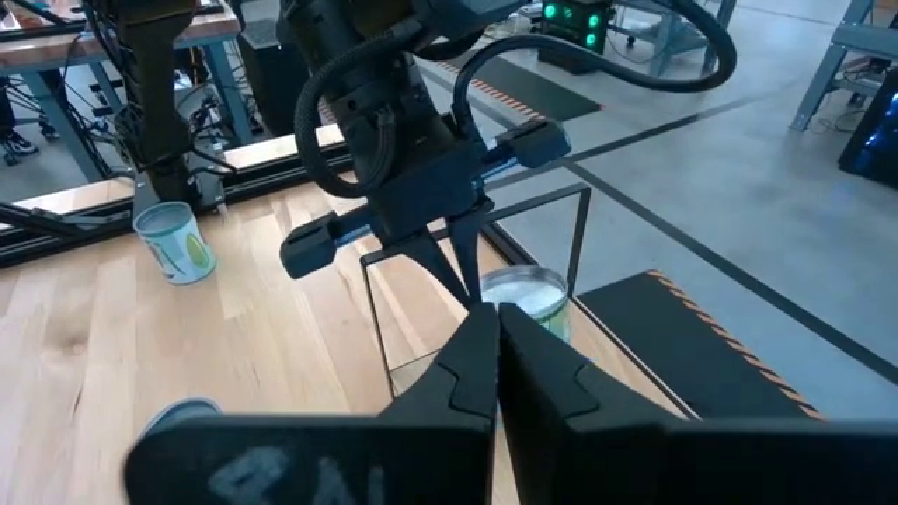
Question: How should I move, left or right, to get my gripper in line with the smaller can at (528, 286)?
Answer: Right

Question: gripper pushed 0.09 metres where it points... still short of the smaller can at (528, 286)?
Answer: Yes

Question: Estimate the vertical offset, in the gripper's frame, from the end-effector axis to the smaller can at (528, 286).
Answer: 0.086 metres down

